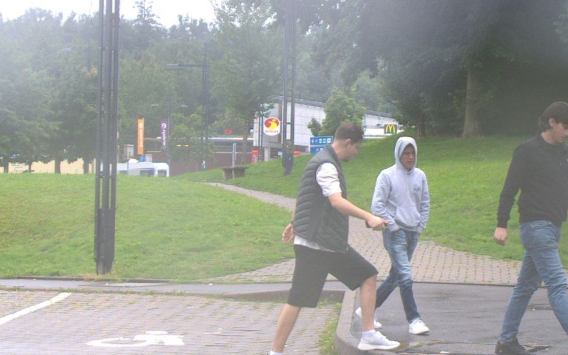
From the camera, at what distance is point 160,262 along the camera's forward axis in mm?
24205

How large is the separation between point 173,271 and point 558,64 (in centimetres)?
2735

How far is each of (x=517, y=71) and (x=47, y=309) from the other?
3229 cm

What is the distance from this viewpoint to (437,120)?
53826 millimetres

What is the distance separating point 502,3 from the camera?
4618 cm

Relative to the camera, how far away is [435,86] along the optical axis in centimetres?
5088

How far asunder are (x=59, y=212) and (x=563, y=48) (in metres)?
24.4

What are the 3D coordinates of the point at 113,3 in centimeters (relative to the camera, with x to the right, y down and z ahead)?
(-225, -229, 2305)

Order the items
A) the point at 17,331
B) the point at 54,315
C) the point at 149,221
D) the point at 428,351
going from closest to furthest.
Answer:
the point at 428,351 → the point at 17,331 → the point at 54,315 → the point at 149,221

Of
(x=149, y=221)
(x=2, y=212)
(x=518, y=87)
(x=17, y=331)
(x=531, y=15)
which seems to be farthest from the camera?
(x=518, y=87)

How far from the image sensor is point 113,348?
15401 mm

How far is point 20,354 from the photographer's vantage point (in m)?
14.9

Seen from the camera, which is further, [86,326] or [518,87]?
[518,87]

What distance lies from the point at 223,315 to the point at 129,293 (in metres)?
2.65

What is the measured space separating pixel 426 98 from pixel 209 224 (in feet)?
91.9

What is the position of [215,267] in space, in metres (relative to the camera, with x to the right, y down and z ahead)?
(-0.92, 1.20, 23.26)

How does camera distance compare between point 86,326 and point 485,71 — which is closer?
point 86,326

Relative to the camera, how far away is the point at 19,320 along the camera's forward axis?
58.7ft

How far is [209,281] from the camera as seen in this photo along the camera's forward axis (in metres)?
22.0

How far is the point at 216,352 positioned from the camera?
14889mm

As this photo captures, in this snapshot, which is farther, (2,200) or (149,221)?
(2,200)

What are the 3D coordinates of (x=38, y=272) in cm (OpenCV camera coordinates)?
(-333, 128, 2362)

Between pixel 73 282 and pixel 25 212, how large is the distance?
20.9 ft
